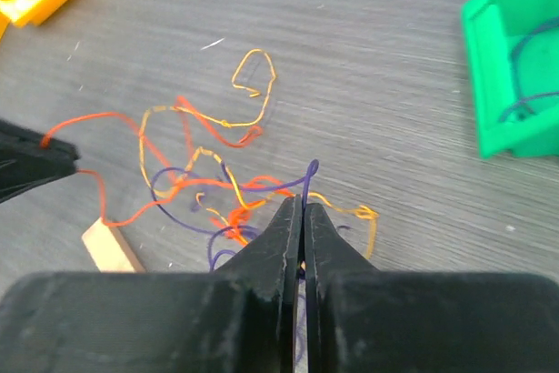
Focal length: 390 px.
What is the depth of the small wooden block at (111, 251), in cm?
29.5
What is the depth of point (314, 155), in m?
0.311
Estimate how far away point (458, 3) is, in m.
0.325
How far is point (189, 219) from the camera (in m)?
0.322
